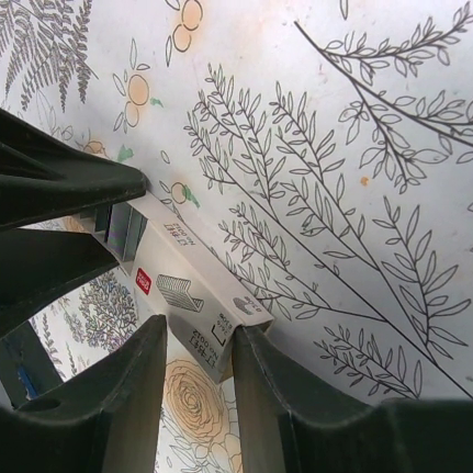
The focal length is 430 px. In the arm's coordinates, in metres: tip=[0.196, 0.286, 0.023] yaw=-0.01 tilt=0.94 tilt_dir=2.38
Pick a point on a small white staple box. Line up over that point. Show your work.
Small white staple box: pixel (182, 280)
Spot straight below the gripper: (199, 323)
Error right in the picture ≈ -0.005 m
Error up in the picture ≈ 0.016 m
Picture right, in the arm's axes = (cos(yaw), sin(yaw)) = (cos(-0.01), sin(-0.01)) = (1.000, -0.010)
Picture up, in the arm's axes = (-sin(yaw), cos(yaw)) = (0.010, 1.000)
Move = error right · picture right + error up · picture up = -0.005 · (1.000, -0.010) + 0.016 · (0.010, 1.000) = (-0.005, 0.016) m
Goal = tip + move = (0.196, 0.286) + (-0.005, 0.016) = (0.191, 0.302) m
Length of the move = √((-0.005)² + 0.016²) = 0.017 m
Lined up before moving (within 0.02 m)? 0.017 < 0.02, so yes
